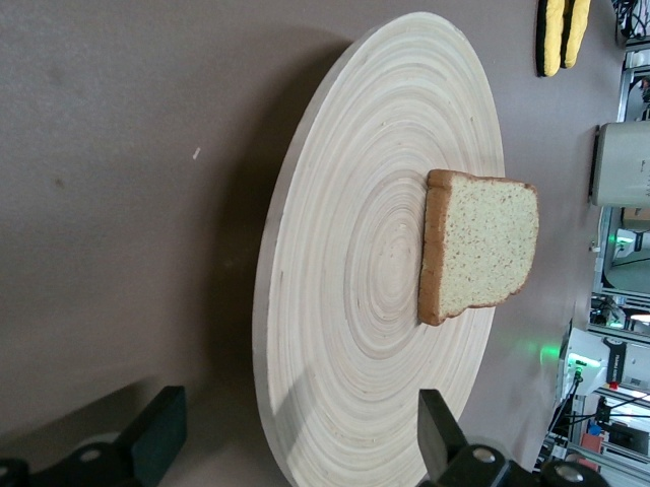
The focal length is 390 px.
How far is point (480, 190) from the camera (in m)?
0.299
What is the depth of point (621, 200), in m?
1.146
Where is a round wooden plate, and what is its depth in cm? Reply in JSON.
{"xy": [346, 355], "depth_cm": 23.0}
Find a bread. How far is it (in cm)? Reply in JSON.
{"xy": [481, 220], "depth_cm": 30.6}
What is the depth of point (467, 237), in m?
0.300
